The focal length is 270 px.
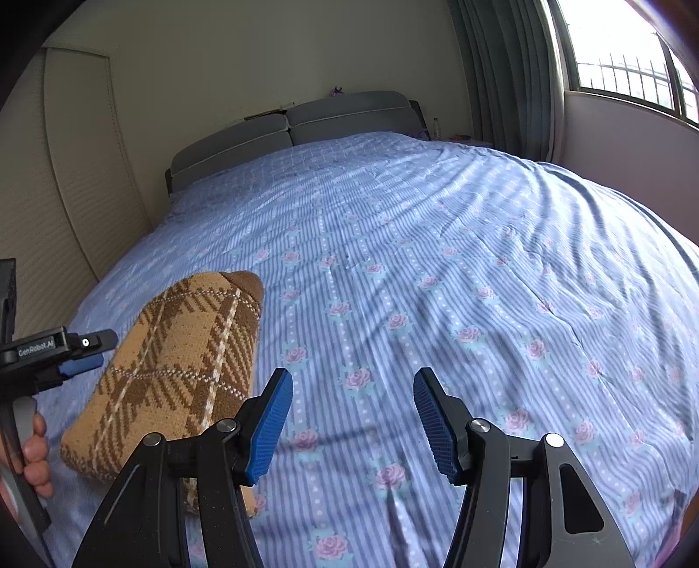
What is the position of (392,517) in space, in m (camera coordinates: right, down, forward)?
(0.025, 0.140, 0.131)

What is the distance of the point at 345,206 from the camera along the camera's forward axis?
19.05 inches

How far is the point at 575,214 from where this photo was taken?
35.0 cm

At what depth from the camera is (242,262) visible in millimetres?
394

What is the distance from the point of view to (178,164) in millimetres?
1431

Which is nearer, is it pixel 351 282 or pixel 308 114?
pixel 351 282

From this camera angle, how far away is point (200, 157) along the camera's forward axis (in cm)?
143.2

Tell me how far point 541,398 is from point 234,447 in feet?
0.694

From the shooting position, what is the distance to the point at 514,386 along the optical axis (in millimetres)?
178

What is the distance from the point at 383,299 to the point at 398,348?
66 mm

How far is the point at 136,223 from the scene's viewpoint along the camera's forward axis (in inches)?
61.58

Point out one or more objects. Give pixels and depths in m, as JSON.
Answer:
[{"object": "socks", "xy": [175, 371], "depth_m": 0.160}]

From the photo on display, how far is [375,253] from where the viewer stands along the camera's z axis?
34.4 cm

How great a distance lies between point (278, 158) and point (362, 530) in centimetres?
154.7

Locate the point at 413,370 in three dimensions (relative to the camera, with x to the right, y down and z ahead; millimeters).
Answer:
(49, 56, 211)

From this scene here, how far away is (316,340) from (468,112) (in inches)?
99.82

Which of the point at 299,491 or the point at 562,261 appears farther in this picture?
the point at 562,261

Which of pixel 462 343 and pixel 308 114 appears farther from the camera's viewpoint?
pixel 308 114
